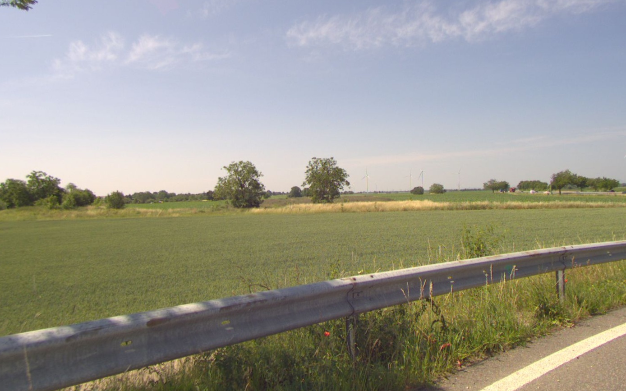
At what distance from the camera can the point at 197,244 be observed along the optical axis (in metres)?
34.3

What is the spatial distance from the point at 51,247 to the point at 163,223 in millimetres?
21073

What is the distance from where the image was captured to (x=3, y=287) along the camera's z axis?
19614 millimetres

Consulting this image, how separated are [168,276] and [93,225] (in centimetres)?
4121

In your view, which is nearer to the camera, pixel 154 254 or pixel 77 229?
pixel 154 254

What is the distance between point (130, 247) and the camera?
33275 mm

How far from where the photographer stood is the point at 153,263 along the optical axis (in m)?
25.7

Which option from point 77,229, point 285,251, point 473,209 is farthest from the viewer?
point 473,209

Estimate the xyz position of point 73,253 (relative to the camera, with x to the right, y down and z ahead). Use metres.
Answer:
(-17.08, 3.99, 30.98)

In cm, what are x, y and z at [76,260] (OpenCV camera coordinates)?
(-1466, 388, 2690)

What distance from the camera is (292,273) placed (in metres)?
21.1

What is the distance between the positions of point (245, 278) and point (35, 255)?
19.1m

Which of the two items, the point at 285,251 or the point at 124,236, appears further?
the point at 124,236

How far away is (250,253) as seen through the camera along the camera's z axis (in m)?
28.5

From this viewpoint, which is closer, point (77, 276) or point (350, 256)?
point (77, 276)

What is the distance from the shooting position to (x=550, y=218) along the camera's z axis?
161 feet

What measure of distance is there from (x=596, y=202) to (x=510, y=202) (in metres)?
13.3

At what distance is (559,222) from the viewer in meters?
44.5

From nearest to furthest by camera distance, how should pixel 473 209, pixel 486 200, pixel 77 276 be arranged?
1. pixel 77 276
2. pixel 473 209
3. pixel 486 200

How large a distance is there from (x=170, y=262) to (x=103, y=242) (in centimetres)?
1465

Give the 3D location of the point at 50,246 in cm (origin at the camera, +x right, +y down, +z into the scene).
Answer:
(-2179, 403, 3597)

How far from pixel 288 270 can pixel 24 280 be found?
1295 cm

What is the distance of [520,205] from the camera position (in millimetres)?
71705
